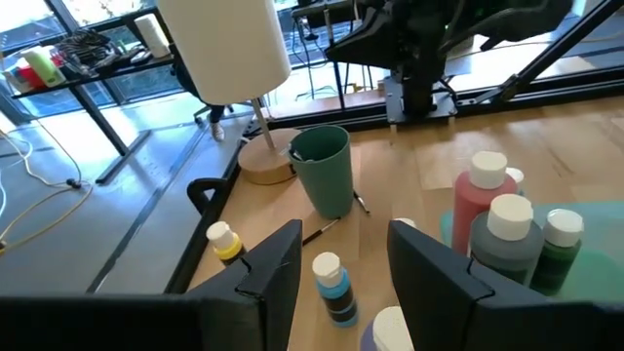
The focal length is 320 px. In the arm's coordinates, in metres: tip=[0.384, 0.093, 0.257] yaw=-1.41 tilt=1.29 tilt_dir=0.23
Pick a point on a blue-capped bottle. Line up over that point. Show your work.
Blue-capped bottle: at (332, 281)
Spot straight below the gripper: below the image
Offset right in the image ≈ -0.033 m
Offset up in the image ≈ 0.106 m
Image right, in the arm's axes = (cos(yaw), sin(yaw)) = (cos(-1.41), sin(-1.41)) = (0.160, -0.987)
Image up, in the arm's axes = (-sin(yaw), cos(yaw)) = (0.987, 0.160)
Move = offset right × image right + offset up × image up = -0.033 × (0.160, -0.987) + 0.106 × (0.987, 0.160) = (0.099, 0.050) m
New position = tip + move = (0.384, 0.093) + (0.099, 0.050) = (0.483, 0.143) m
Length of the move = √(0.099² + 0.050²) = 0.111 m
Already lined up (within 0.02 m)? 0.111 ≥ 0.02, so no
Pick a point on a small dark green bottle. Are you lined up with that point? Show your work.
Small dark green bottle: at (564, 227)
Spot straight below the gripper: below the image
Offset right in the image ≈ 0.175 m
Offset up in the image ≈ 0.116 m
Image right, in the arm's axes = (cos(yaw), sin(yaw)) = (cos(-1.41), sin(-1.41)) = (0.160, -0.987)
Image up, in the arm's axes = (-sin(yaw), cos(yaw)) = (0.987, 0.160)
Move = offset right × image right + offset up × image up = 0.175 × (0.160, -0.987) + 0.116 × (0.987, 0.160) = (0.142, -0.154) m
New position = tip + move = (0.384, 0.093) + (0.142, -0.154) = (0.526, -0.061) m
Length of the move = √(0.142² + (-0.154)²) = 0.209 m
Lined up (within 0.02 m)? 0.209 ≥ 0.02, so no
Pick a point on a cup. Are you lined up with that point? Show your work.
Cup: at (319, 152)
Spot straight below the gripper: below the image
Offset right in the image ≈ -0.040 m
Offset up in the image ≈ 0.314 m
Image right, in the arm's axes = (cos(yaw), sin(yaw)) = (cos(-1.41), sin(-1.41)) = (0.160, -0.987)
Image up, in the arm's axes = (-sin(yaw), cos(yaw)) = (0.987, 0.160)
Move = offset right × image right + offset up × image up = -0.040 × (0.160, -0.987) + 0.314 × (0.987, 0.160) = (0.304, 0.090) m
New position = tip + move = (0.384, 0.093) + (0.304, 0.090) = (0.688, 0.183) m
Length of the move = √(0.304² + 0.090²) = 0.317 m
Lined up (within 0.02 m)? 0.317 ≥ 0.02, so no
